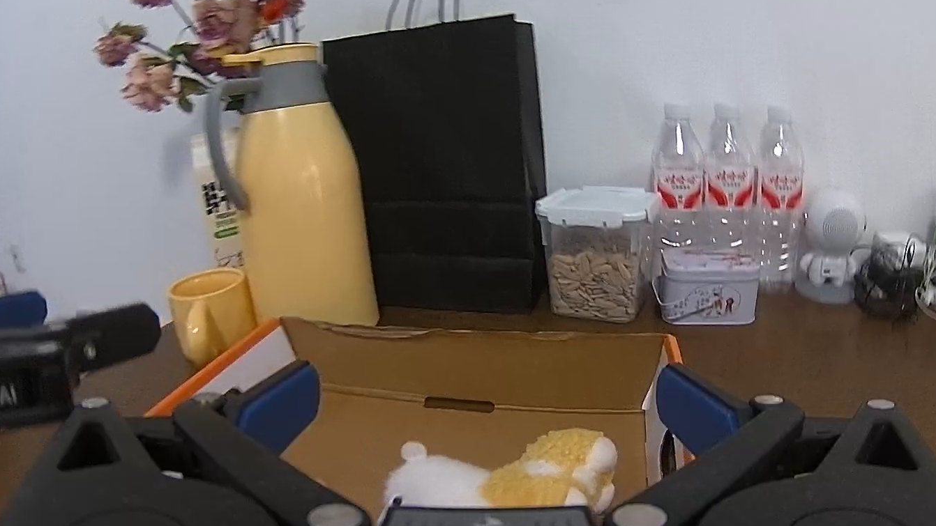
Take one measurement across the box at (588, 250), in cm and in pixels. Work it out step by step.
Real span ≈ 11.3 cm
Edge pixels: (545, 245), (650, 258)
Apparent span = √((650 − 545)² + (258 − 245)²) = 106 px
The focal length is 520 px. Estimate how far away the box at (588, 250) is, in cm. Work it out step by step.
Depth = focal length × real span / apparent span = 520 × 11.3 / 106 = 55.4 cm
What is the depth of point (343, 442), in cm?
36.7
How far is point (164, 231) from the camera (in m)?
0.88
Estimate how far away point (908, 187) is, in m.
0.52
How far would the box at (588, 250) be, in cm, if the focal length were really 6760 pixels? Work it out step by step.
Depth = focal length × real span / apparent span = 6760 × 11.3 / 106 = 720.6 cm
